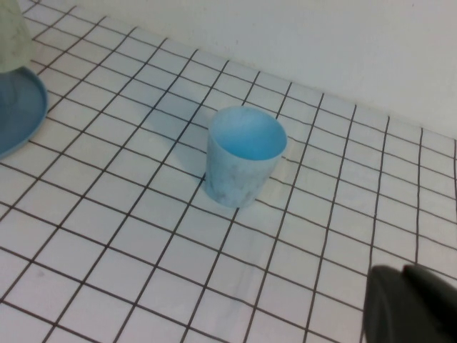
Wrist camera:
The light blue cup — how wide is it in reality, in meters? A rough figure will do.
0.07 m.
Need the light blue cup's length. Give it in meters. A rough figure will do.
0.11 m.
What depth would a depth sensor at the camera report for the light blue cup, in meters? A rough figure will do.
0.39 m.
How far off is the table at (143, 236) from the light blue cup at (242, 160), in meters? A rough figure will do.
0.12 m.
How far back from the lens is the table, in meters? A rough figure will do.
0.41 m.
